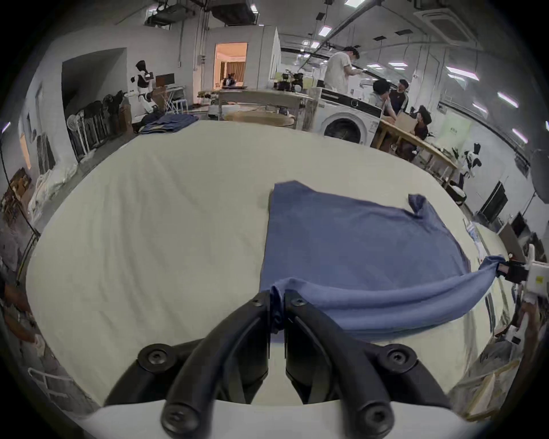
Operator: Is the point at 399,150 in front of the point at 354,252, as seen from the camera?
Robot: no
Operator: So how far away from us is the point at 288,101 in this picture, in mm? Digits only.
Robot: 1163
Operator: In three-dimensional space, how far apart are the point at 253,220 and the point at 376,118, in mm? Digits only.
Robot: 1483
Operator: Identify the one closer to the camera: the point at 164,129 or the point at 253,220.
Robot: point at 253,220
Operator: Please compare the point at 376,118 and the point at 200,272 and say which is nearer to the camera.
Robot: point at 200,272
